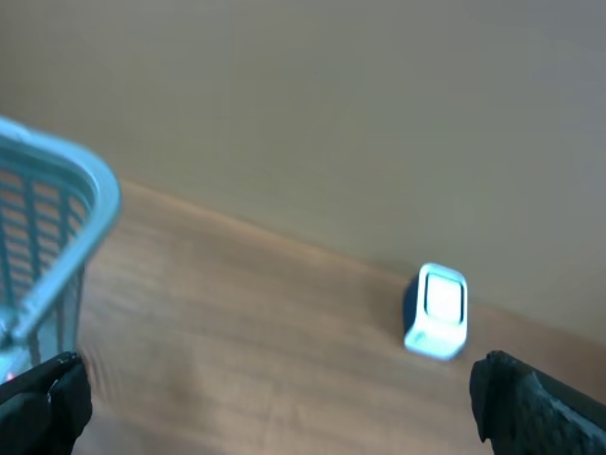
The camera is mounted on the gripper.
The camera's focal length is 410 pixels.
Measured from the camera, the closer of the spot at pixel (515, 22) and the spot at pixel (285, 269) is the spot at pixel (515, 22).
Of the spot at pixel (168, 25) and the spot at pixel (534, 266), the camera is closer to the spot at pixel (168, 25).
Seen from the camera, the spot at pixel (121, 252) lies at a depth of 618 mm.
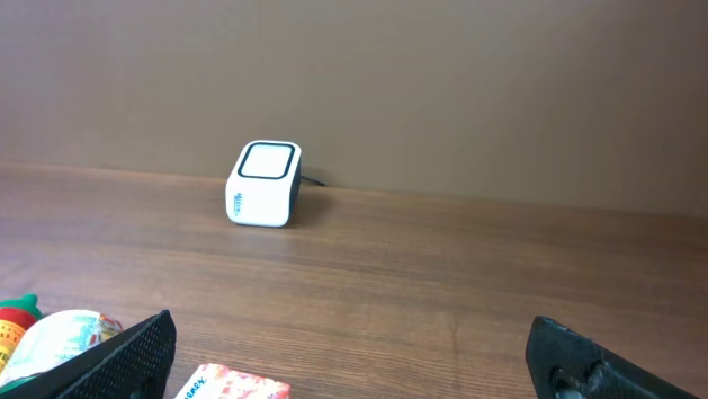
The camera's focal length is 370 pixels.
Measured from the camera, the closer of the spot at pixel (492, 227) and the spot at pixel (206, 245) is the spot at pixel (206, 245).
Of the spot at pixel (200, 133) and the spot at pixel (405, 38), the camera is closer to the spot at pixel (405, 38).
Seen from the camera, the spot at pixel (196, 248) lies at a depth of 454 mm.
